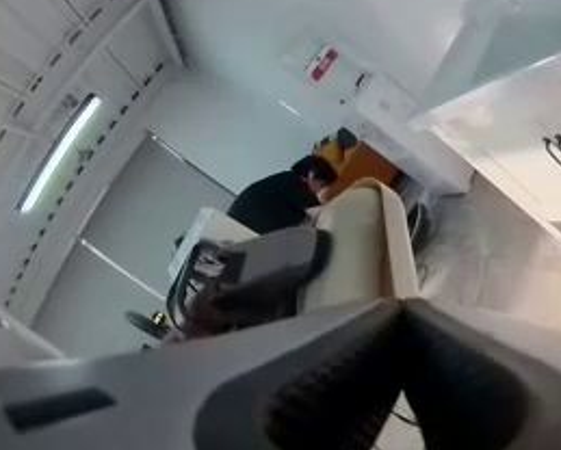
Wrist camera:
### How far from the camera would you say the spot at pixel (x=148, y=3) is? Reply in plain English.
From where the picture was taken, the spot at pixel (x=148, y=3) is about 2.68 meters away.

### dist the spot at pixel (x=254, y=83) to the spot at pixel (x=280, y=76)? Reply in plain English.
In the real scene, the spot at pixel (x=254, y=83) and the spot at pixel (x=280, y=76) are separated by 0.78 meters, point to point.

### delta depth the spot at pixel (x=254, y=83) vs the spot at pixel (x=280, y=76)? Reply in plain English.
From the camera, the spot at pixel (x=254, y=83) is more distant than the spot at pixel (x=280, y=76) by 0.69 meters.

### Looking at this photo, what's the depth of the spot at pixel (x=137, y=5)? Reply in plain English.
Measured from the camera, the spot at pixel (x=137, y=5) is 2.62 meters away.

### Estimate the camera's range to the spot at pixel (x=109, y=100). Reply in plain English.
The camera's distance to the spot at pixel (x=109, y=100) comes out to 4.02 meters.

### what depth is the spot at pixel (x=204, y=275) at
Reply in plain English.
Looking through the camera, the spot at pixel (x=204, y=275) is about 0.26 meters away.

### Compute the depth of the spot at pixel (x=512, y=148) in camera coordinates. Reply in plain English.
The spot at pixel (x=512, y=148) sits 0.66 meters from the camera.

